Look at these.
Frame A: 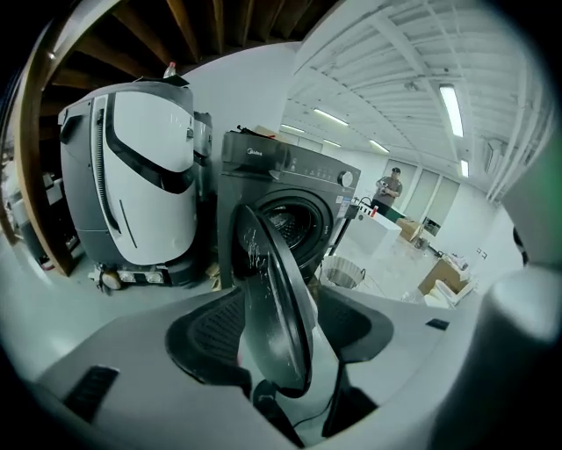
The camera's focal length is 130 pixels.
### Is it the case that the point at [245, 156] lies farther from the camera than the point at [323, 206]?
no

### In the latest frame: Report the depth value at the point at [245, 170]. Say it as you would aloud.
four hundred thirty millimetres

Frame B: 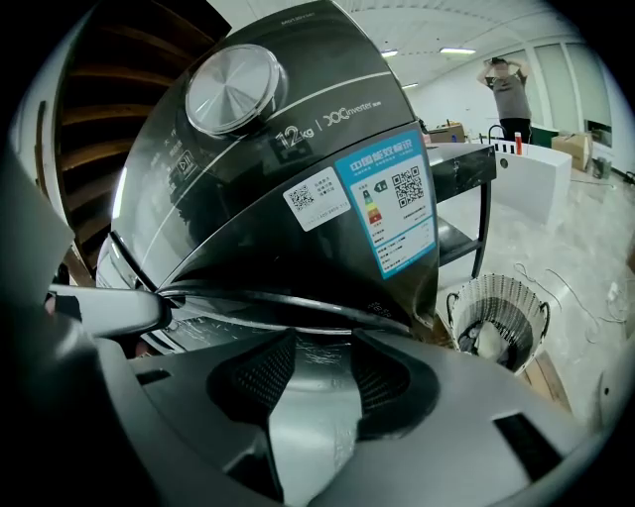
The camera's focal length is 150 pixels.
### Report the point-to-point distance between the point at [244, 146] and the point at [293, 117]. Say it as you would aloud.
thirty-nine millimetres

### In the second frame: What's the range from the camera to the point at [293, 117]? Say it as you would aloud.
seventy-seven millimetres

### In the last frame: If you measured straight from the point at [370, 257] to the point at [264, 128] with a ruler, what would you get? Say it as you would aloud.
one hundred thirty-eight millimetres

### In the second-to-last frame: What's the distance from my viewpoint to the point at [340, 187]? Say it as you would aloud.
five hundred eighty-three millimetres

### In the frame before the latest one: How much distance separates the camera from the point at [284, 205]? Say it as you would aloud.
five hundred fifty-three millimetres

